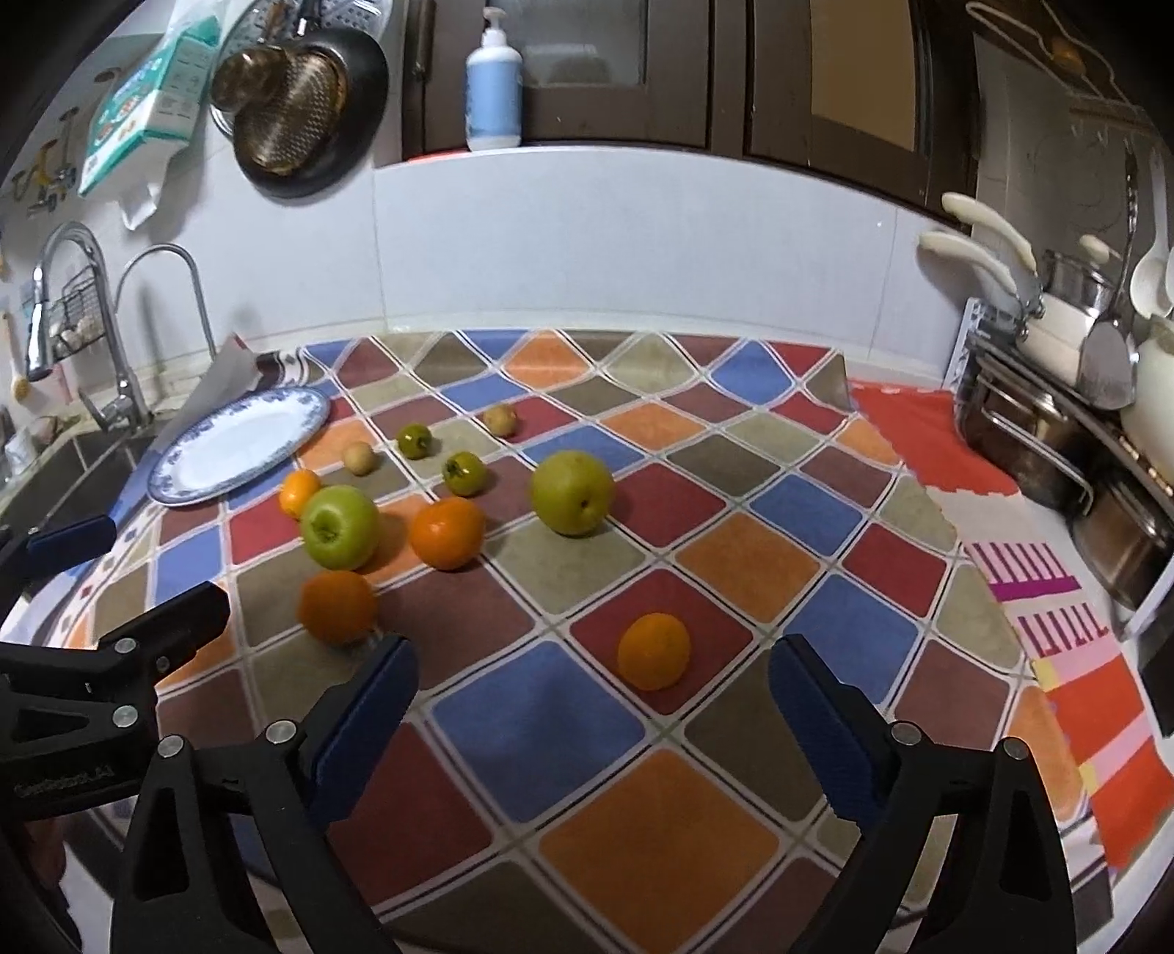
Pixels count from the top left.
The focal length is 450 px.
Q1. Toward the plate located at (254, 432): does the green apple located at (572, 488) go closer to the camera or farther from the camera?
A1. Farther

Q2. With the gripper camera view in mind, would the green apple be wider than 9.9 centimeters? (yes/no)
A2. No

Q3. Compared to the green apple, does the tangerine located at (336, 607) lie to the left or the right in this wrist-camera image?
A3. Left

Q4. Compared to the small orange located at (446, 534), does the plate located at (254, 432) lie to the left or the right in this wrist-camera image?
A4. Left

